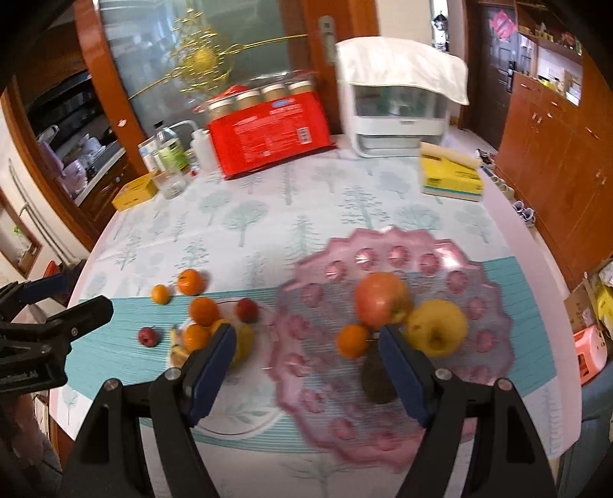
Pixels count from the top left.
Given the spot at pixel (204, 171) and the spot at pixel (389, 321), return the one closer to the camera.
The spot at pixel (389, 321).
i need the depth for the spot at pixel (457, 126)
227.2 cm.
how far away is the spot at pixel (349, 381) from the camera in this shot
24.2 cm.
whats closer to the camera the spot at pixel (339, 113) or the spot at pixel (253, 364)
The spot at pixel (253, 364).
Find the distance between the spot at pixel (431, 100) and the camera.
38.4 cm.
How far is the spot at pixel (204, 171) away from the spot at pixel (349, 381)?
65.6 cm.
